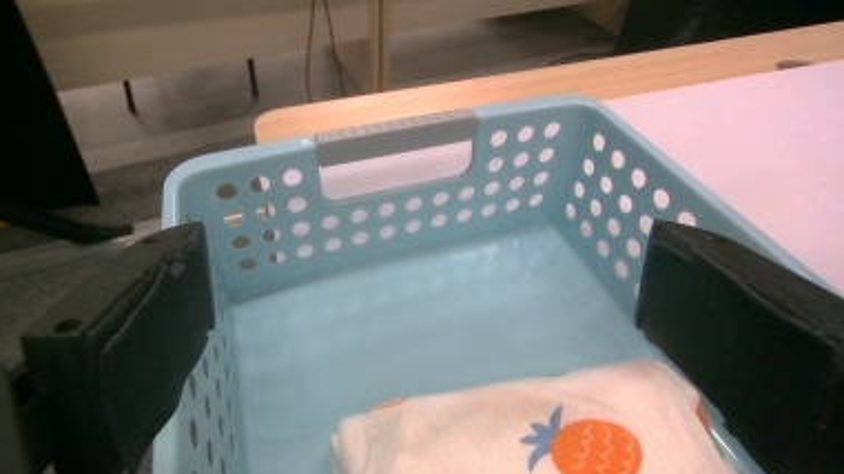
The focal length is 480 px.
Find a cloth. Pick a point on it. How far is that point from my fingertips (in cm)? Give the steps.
Where the fingertips would meet: at (416, 244), depth: about 11.4 cm
Cloth: at (526, 424), depth: about 19.2 cm
Forward = object depth - fingertip depth = 19.2 - 11.4 = 7.8 cm
Right of the fingertips: about 5.1 cm
Down from the fingertips: about 7.7 cm
Straight-line distance = sqrt(forward^2 + right^2 + down^2) = sqrt(7.8^2 + 5.1^2 + 7.7^2) = 12.1 cm
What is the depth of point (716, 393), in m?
0.072
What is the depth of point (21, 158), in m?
0.983
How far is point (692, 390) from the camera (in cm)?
19.8
